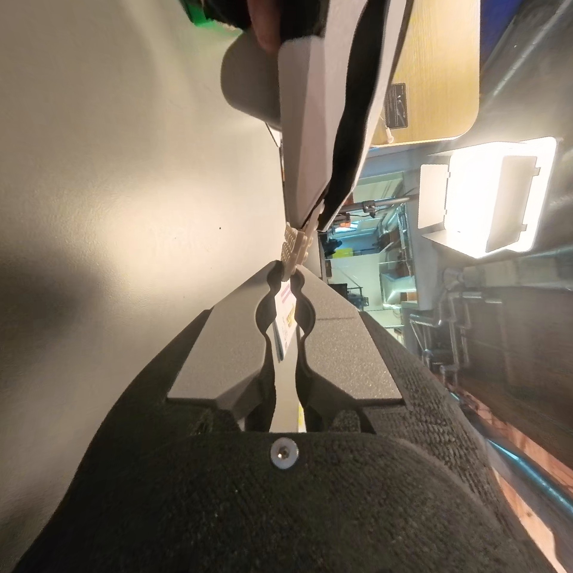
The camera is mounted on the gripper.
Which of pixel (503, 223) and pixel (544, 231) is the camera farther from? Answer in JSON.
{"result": "pixel (544, 231)"}
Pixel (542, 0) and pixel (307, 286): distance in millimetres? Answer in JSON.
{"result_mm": 1973}
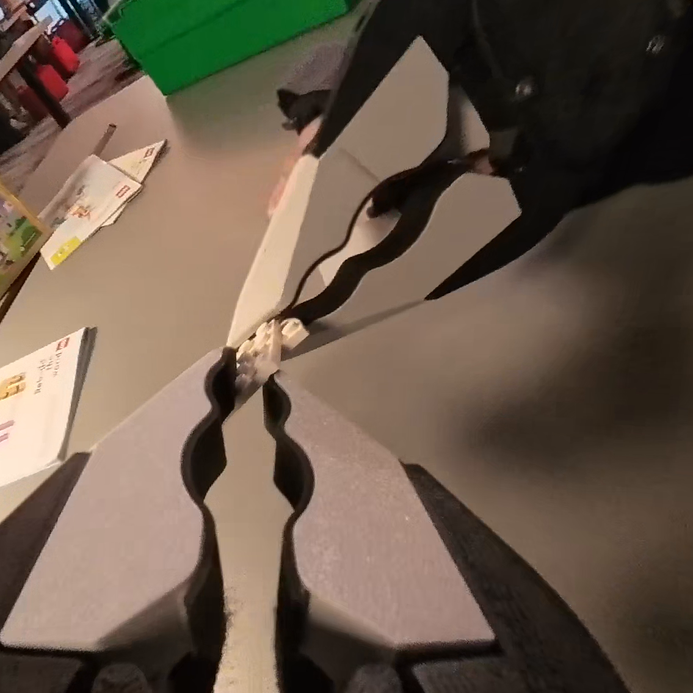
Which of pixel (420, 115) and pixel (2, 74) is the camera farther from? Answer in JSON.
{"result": "pixel (2, 74)"}
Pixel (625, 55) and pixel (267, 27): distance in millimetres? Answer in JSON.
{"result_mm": 499}
